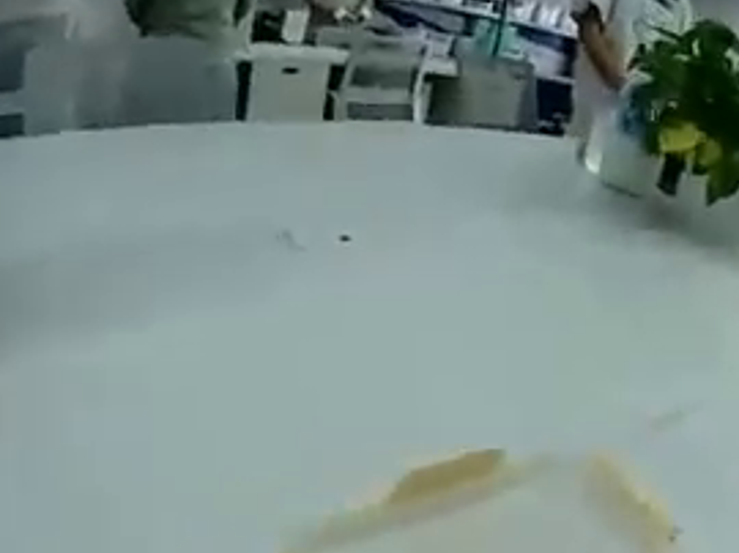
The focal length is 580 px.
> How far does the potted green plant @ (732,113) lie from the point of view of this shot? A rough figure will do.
The potted green plant @ (732,113) sits about 69 cm away.
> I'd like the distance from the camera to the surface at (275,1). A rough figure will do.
Its depth is about 470 cm.
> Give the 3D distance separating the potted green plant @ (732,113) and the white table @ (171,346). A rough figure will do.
77 cm or so.
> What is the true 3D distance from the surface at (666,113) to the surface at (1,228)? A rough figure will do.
The distance is about 89 cm.
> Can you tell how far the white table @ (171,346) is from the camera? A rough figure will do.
About 37 cm.
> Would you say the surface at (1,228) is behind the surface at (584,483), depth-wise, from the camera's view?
Yep
